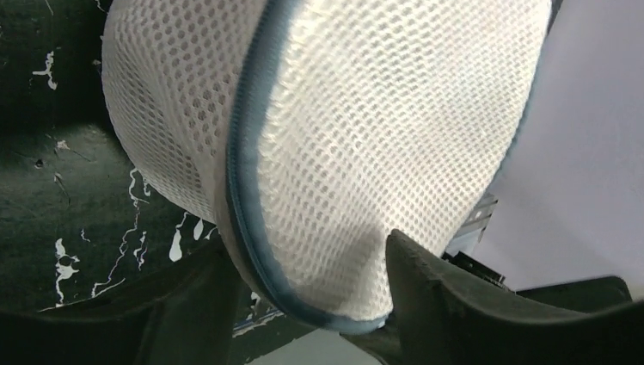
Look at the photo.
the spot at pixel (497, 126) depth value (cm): 17.5
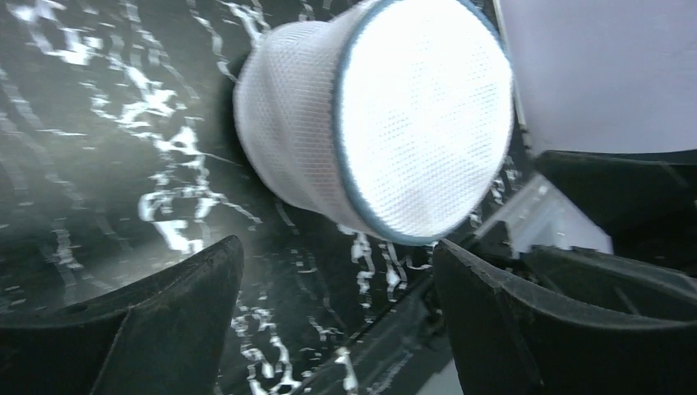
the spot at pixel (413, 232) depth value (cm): 23.0
